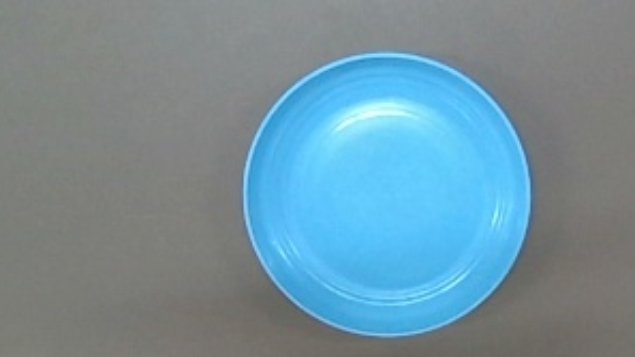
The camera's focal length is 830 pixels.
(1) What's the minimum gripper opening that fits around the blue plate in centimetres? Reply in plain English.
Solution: In reality, the blue plate is 19.6cm wide.
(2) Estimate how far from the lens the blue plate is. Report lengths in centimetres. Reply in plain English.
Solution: Along the camera's viewing axis, the blue plate is 58.5cm out.
